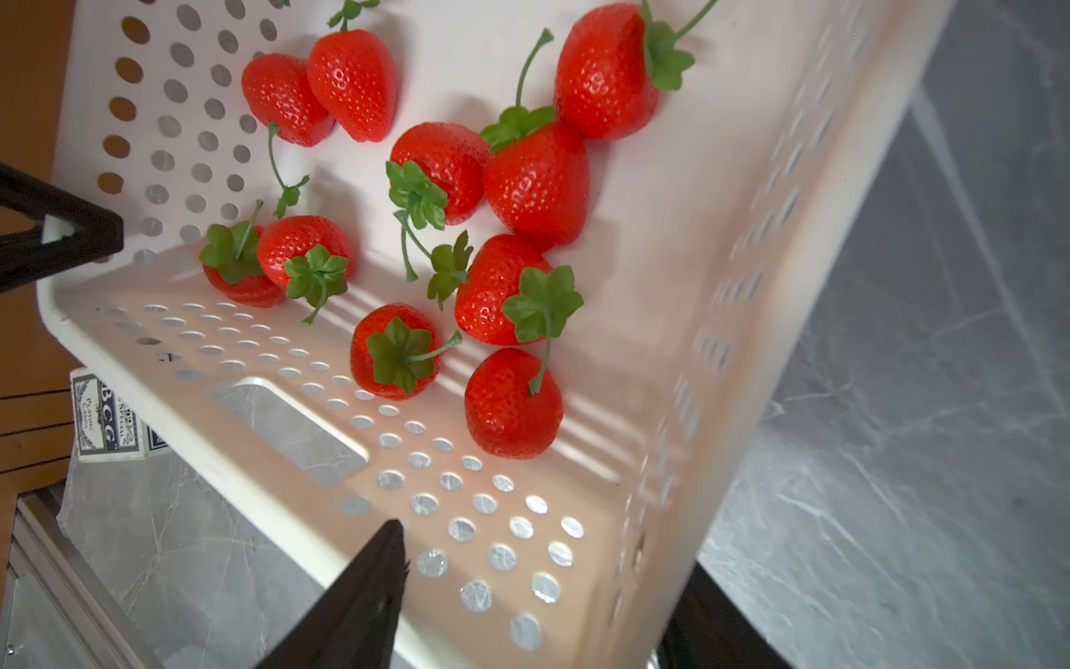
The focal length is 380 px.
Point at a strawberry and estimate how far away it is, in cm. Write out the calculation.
Location: (395, 365)
Edges: (355, 330), (437, 374)
Size in the image = sqrt((437 - 355)^2 + (374 - 330)^2) = 93 px
True size: about 3.8 cm
Distance = focal length * true size / size in the image = 380 * 3.8 / 93 = 15.5 cm
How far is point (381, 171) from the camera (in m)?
0.189
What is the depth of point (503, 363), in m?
0.145
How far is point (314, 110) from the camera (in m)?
0.180
